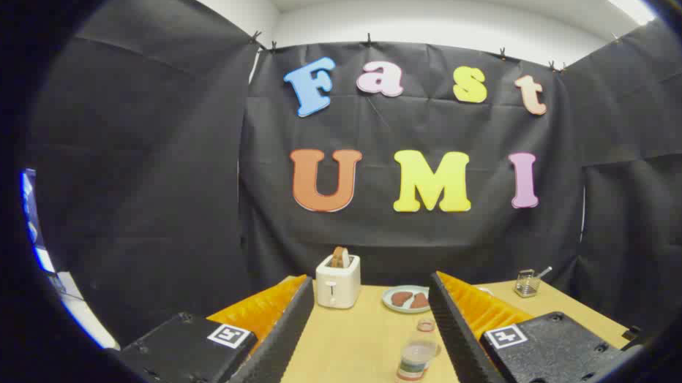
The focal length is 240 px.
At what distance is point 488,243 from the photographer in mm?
974

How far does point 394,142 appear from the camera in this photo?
106.1cm

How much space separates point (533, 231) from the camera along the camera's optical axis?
92.0 cm

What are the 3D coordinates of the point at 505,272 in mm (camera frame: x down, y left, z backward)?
(491, -821, -947)

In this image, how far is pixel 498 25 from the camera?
984mm

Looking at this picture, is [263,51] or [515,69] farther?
[263,51]

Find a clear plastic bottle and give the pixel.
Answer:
(418, 354)

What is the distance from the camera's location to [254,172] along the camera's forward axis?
1.115 metres

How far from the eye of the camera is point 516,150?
0.952 meters

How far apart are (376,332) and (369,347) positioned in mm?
79

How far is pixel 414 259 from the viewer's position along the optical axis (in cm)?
102.3

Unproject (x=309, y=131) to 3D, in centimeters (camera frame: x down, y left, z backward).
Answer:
(-33.6, 15.7, -113.4)

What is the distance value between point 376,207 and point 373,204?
20 millimetres

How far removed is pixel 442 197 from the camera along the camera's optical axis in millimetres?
1022

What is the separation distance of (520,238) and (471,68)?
107.7cm

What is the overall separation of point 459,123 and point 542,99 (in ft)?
2.010

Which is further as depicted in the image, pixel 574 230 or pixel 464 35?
pixel 464 35
